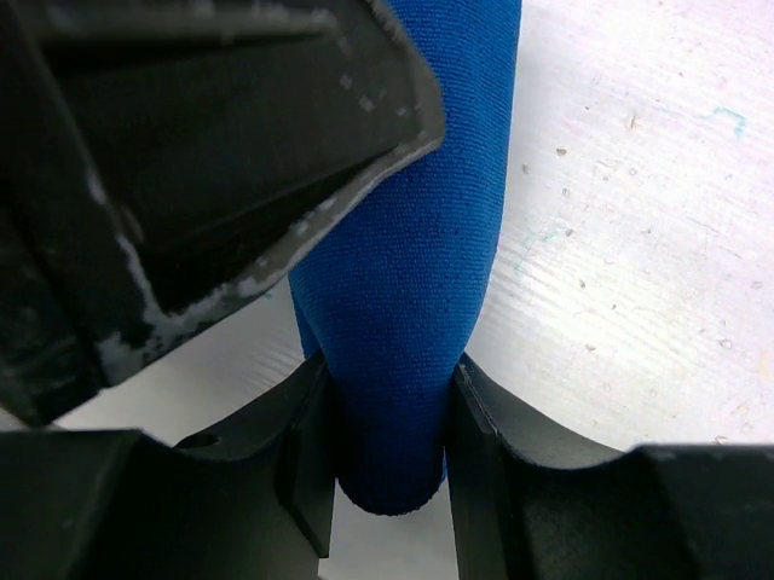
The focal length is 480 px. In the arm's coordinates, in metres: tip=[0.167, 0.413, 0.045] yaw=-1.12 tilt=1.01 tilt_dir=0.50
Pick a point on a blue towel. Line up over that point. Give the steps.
Blue towel: pixel (388, 295)
Where the gripper would land: (392, 354)
Error right in the image ~ 0.003 m
Error up in the image ~ 0.013 m
Image right, in the arm's axes = (cos(yaw), sin(yaw)) = (cos(-1.12), sin(-1.12)) = (0.436, -0.900)
Image up, in the arm's axes = (-sin(yaw), cos(yaw)) = (0.900, 0.436)
Move = error right * image right + error up * image up = 0.003 * (0.436, -0.900) + 0.013 * (0.900, 0.436) = (0.013, 0.003) m
Goal = tip + move = (0.167, 0.413) + (0.013, 0.003) = (0.180, 0.416) m
Distance to move = sqrt(0.013**2 + 0.003**2) = 0.013 m
Lined up already (within 0.02 m)? 0.013 < 0.02, so yes
